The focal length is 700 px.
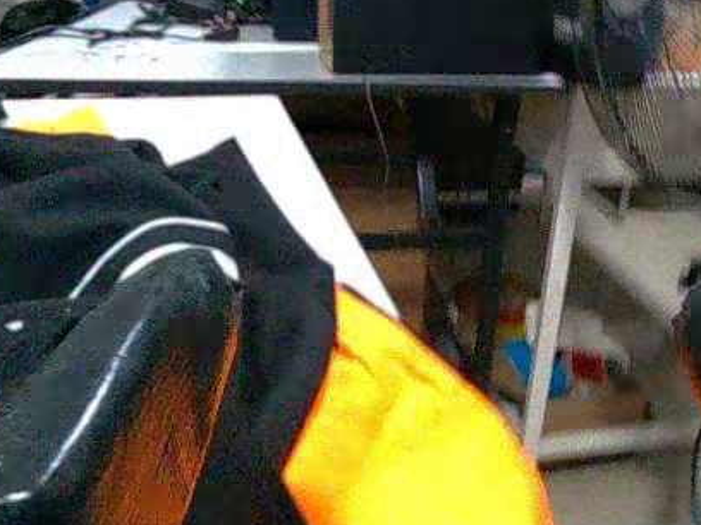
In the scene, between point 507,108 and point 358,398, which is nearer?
point 358,398

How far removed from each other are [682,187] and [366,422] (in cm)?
53.8

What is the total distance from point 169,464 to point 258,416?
13.0 cm

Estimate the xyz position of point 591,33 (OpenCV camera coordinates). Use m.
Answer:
(0.275, -0.262, 0.755)

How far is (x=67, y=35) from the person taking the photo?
1029mm

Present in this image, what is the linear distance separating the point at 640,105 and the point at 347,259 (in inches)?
18.16

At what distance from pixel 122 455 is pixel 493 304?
1016 mm

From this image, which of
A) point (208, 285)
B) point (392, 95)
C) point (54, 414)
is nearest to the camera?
point (54, 414)

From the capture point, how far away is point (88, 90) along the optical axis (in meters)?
0.825

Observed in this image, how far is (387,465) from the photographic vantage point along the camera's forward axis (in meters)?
0.206

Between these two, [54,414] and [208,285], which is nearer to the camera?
[54,414]

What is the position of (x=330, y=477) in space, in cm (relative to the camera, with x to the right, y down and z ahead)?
(-0.5, 6.1, 19.9)

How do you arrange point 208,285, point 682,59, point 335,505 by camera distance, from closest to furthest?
1. point 208,285
2. point 335,505
3. point 682,59

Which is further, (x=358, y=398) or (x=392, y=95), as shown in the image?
(x=392, y=95)

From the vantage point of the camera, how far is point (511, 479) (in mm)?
203

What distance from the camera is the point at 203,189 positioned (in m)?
0.315

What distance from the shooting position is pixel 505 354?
1.236 meters

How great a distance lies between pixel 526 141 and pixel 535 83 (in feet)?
0.506

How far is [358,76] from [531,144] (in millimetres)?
305

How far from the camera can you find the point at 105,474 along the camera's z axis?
66 mm

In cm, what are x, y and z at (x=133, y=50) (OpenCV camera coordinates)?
(-29.4, -28.9, 95.6)

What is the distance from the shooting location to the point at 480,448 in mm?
213

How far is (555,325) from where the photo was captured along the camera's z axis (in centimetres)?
105.0
